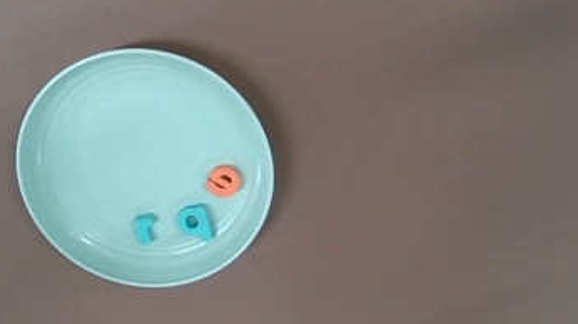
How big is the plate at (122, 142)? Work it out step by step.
True span ≈ 19.8 cm
Edge pixels: (17, 167), (273, 167)
Span in the image = 273 − 17 = 256 px
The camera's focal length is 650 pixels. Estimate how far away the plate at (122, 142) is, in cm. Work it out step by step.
Distance = focal length × true span / span in the image = 650 × 19.8 / 256 = 50.3 cm
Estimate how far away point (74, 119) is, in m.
0.502
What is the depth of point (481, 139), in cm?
48.8
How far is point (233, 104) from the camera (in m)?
0.480
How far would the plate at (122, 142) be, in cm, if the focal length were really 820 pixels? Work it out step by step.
Distance = focal length × true span / span in the image = 820 × 19.8 / 256 = 63.4 cm
